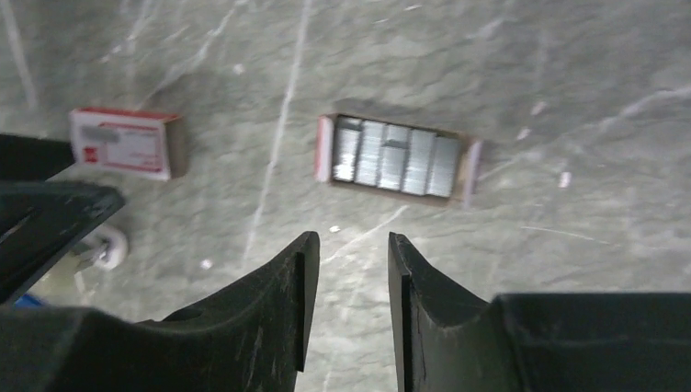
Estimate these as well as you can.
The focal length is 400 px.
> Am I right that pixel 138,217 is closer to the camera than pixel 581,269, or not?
no
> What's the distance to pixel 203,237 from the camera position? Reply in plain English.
It's 272 mm away.
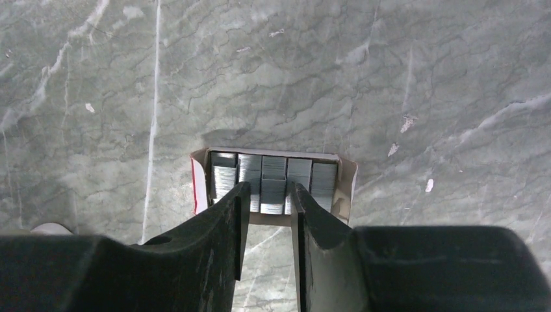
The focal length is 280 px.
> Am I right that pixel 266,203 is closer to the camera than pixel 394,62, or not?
no
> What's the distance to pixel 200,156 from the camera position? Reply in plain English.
It's 144 mm away.
